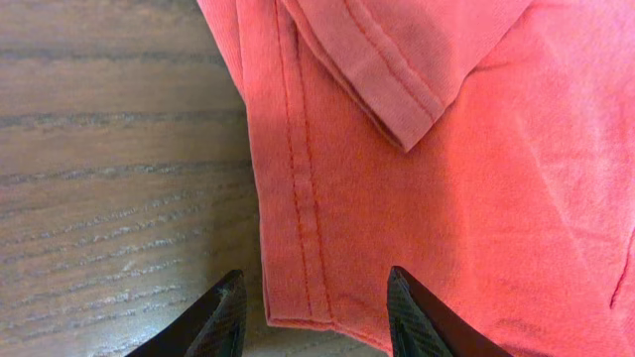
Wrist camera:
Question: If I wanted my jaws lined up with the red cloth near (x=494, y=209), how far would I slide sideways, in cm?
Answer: right by 5.9 centimeters

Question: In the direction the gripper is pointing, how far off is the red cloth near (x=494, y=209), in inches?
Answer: 0.8 inches

